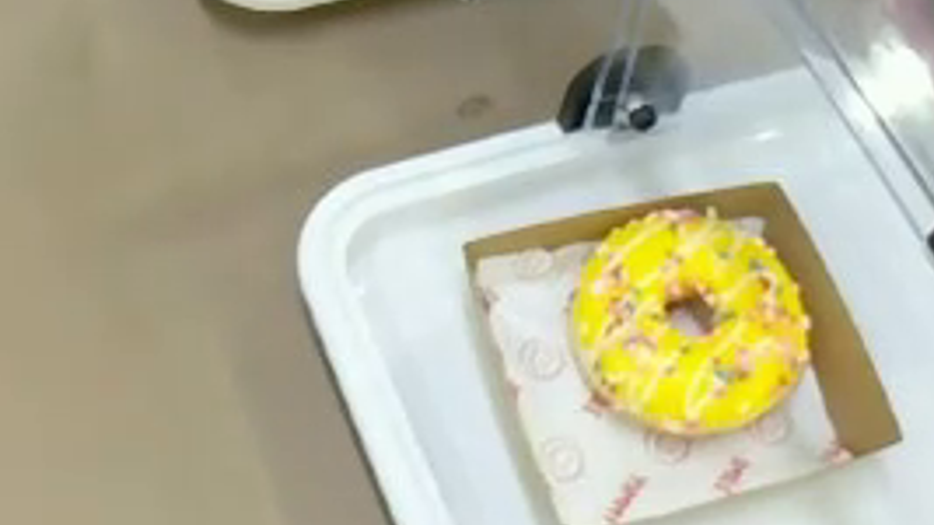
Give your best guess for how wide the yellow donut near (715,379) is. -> The yellow donut near (715,379): about 3.7 in.
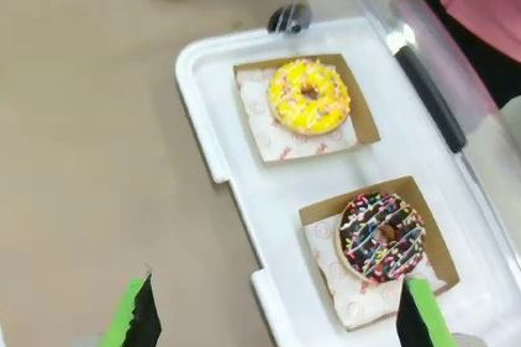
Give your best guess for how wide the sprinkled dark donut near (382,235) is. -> The sprinkled dark donut near (382,235): about 3.6 in.
